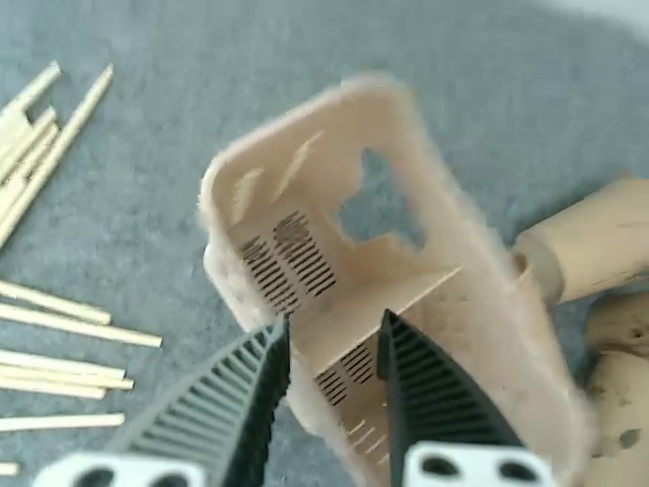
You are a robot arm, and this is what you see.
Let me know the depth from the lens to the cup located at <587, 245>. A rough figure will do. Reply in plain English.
That's 308 millimeters.
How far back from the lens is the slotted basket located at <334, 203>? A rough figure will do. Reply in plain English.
Approximately 311 millimeters.
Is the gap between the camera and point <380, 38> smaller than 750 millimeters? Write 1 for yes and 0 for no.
1
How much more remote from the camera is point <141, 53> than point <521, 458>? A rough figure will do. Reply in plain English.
Around 212 millimeters, I think.
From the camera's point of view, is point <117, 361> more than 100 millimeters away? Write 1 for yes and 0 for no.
1
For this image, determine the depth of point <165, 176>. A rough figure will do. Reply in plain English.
Depth: 283 millimeters.
